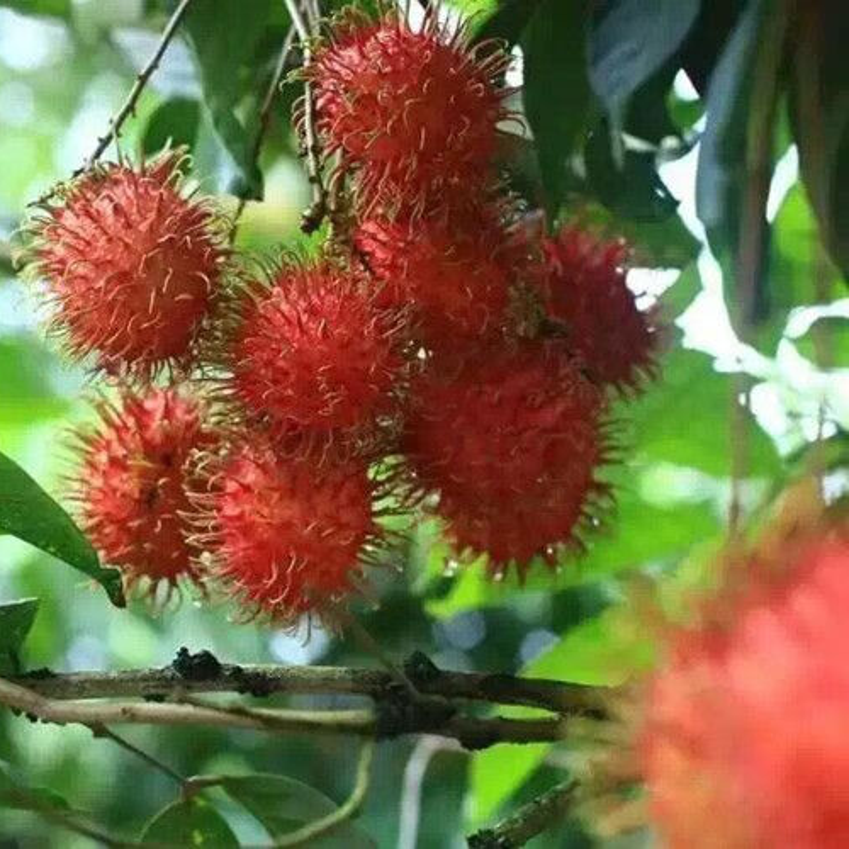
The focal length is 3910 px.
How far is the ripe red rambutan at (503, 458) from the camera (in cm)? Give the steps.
Endpoints: (517, 342), (517, 572)
Actual span: about 5.1 cm
Span in the image = 572 - 342 = 230 px
Distance = focal length * actual span / span in the image = 3910 * 5.1 / 230 = 86.7 cm
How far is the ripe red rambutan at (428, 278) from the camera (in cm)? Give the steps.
Endpoints: (357, 250), (524, 250)
Actual span: about 3.7 cm
Span in the image = 524 - 357 = 167 px
Distance = focal length * actual span / span in the image = 3910 * 3.7 / 167 = 86.6 cm
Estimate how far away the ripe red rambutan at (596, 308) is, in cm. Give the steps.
Endpoints: (566, 224), (622, 391)
Actual span: about 4.1 cm
Span in the image = sqrt((622 - 566)^2 + (391 - 224)^2) = 176 px
Distance = focal length * actual span / span in the image = 3910 * 4.1 / 176 = 91.1 cm
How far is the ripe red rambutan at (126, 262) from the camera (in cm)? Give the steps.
Endpoints: (123, 160), (123, 375)
Actual span: about 4.8 cm
Span in the image = 375 - 160 = 215 px
Distance = focal length * actual span / span in the image = 3910 * 4.8 / 215 = 87.3 cm
